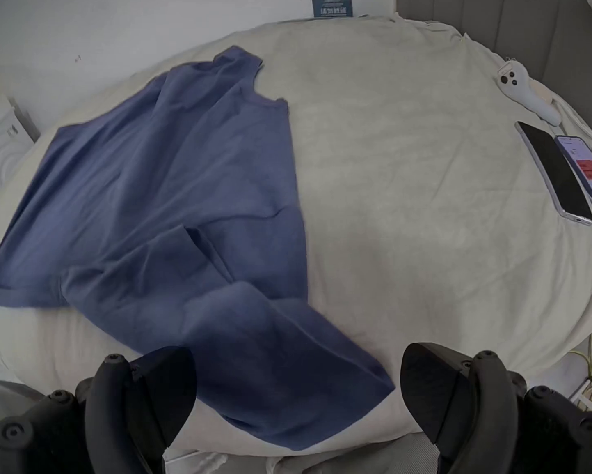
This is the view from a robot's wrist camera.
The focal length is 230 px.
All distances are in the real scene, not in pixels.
How far is the spot at pixel (434, 346) to the spot at pixel (299, 249)? No need to be exact.
~9 cm

Report the depth value at the spot at pixel (444, 128). No need to be exact.
~19 cm

How far is the spot at pixel (163, 209) from where the picture was taken? No need to be exact.
~18 cm

Does the gap between the lens and the spot at pixel (299, 249) exceed 30 cm? Answer yes or no.
no

Does the spot at pixel (113, 275) lie beyond 10 cm of the camera? Answer yes or no.
yes

Depth of the spot at pixel (210, 153) from the viewer? No need to be exact.
~21 cm

Determine whether the spot at pixel (412, 268) is positioned farther from the camera than the spot at pixel (434, 346). Answer yes or no.
yes

Measure the straight-line distance from the spot at pixel (444, 128) to the spot at pixel (113, 275). No need to be exact.
~33 cm

